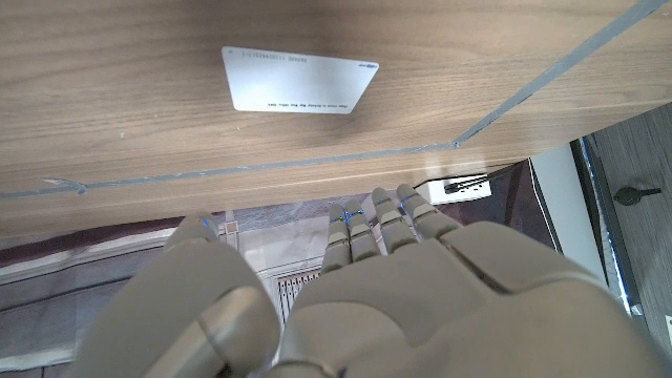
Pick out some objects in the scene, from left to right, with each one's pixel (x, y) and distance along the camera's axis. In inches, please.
white plastic card: [258, 80], 5.3 in
white power strip: [434, 192], 20.5 in

